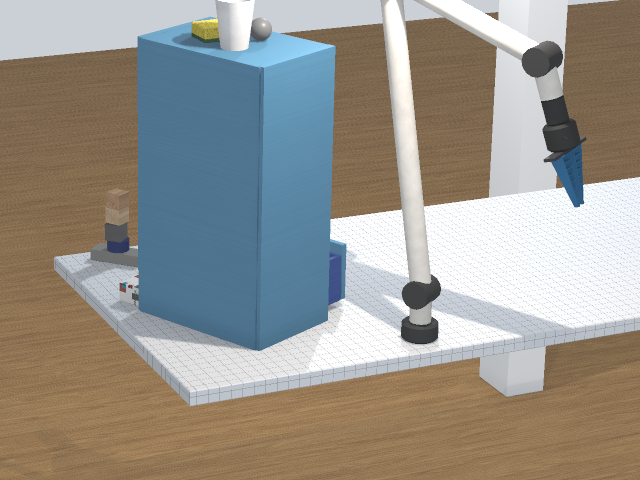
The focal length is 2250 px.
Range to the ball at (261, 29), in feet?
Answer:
13.6
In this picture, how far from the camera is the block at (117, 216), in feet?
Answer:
14.9
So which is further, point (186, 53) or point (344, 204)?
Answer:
point (344, 204)
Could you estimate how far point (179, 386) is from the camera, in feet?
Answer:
13.3
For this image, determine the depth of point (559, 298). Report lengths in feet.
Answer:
14.6
